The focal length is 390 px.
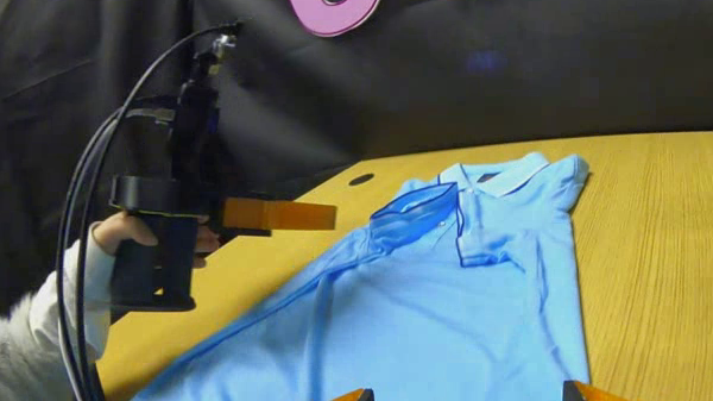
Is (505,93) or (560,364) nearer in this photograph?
(560,364)

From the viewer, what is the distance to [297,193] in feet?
3.348

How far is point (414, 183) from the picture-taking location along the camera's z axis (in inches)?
21.56

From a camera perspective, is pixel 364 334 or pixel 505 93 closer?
pixel 364 334

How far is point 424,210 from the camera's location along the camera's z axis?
1.308ft

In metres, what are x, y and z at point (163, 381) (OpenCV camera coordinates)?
(-0.226, 0.202, 0.327)

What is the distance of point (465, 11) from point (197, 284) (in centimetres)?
65.9

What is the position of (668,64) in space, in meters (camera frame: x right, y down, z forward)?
(0.439, -0.252, 0.393)

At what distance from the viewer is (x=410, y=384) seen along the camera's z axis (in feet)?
0.712

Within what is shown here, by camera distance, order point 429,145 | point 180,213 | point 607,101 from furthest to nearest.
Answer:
point 429,145, point 607,101, point 180,213

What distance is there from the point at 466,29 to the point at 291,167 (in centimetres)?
58.8

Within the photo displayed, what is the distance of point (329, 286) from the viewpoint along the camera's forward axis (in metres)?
0.380

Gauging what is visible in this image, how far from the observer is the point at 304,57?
812 mm

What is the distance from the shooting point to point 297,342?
12.20 inches

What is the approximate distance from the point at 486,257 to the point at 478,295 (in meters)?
0.047

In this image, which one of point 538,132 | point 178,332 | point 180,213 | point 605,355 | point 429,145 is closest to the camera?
point 605,355

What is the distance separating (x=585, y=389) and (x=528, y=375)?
0.087 meters

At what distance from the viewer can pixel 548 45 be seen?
50.7 cm

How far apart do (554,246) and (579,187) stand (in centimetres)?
13.0

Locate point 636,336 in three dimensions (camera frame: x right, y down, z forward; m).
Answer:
(0.163, 0.093, 0.168)

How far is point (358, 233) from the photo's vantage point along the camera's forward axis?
44.4 centimetres

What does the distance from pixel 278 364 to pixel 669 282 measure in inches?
12.38

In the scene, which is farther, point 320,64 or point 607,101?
point 320,64
